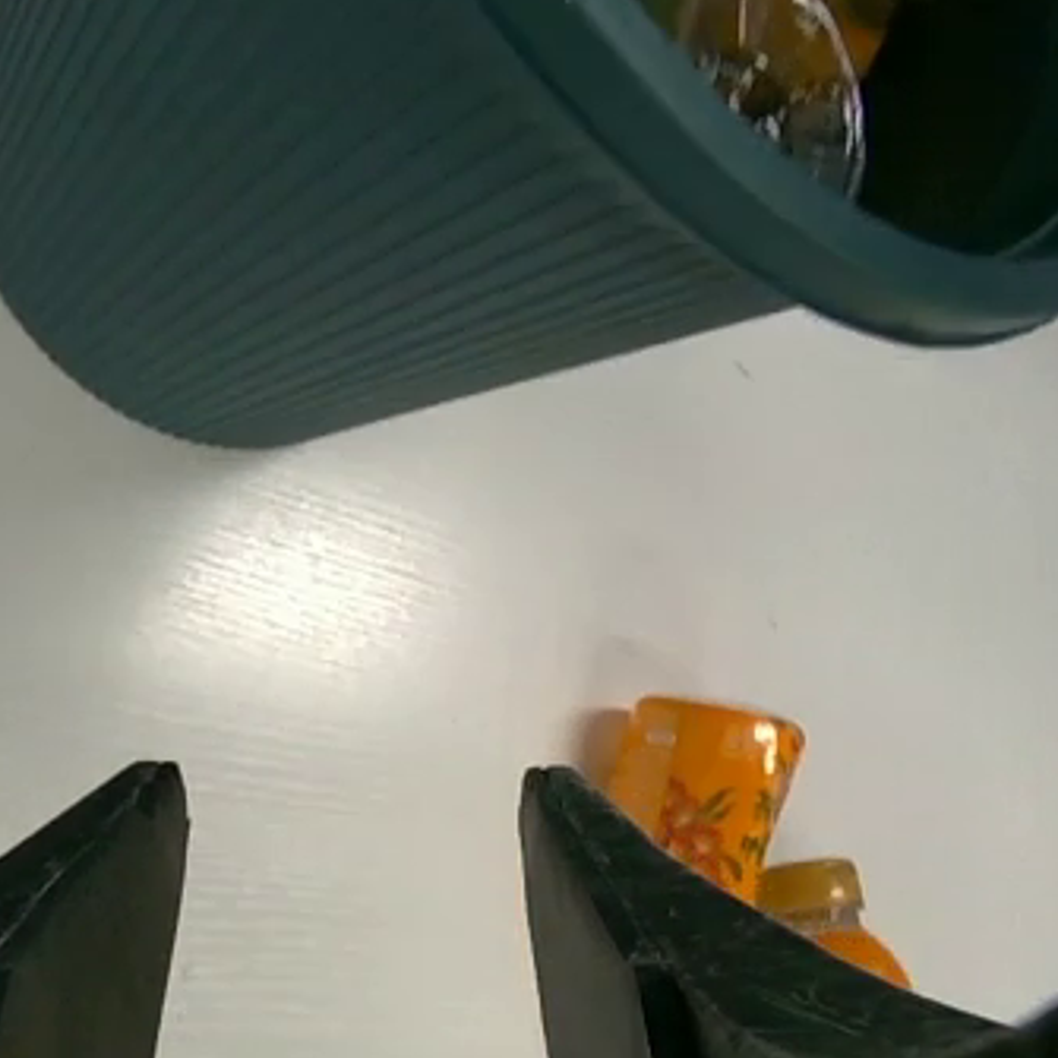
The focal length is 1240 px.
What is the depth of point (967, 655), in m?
0.597
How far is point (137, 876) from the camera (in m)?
0.127
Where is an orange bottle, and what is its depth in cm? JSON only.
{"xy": [709, 769], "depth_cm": 41.9}
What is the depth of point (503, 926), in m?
0.429
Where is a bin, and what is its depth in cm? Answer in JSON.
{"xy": [330, 153], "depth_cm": 20.7}
